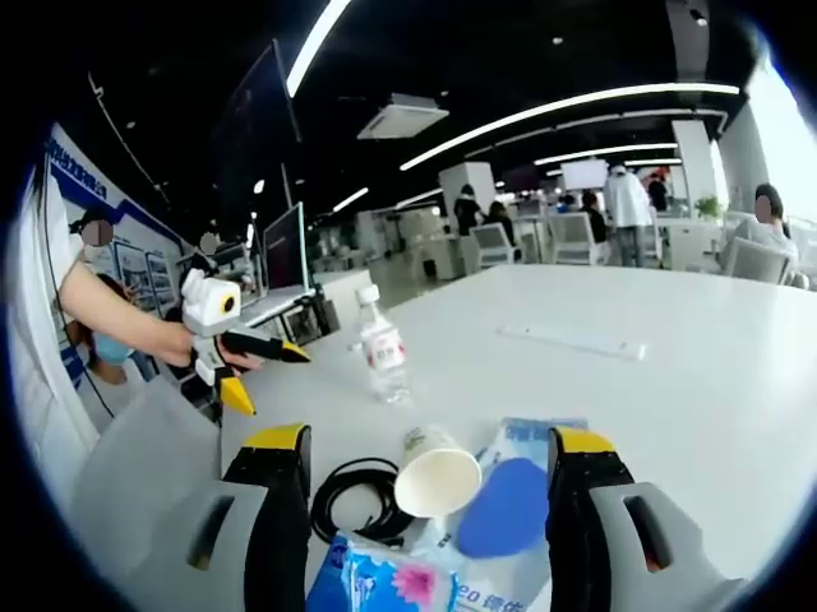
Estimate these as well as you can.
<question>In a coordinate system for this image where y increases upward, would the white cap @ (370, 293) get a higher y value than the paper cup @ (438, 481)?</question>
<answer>yes</answer>
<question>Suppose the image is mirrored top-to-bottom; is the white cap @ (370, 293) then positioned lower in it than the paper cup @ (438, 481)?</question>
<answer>yes</answer>
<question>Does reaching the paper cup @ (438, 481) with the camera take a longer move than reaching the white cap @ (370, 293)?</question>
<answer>no</answer>
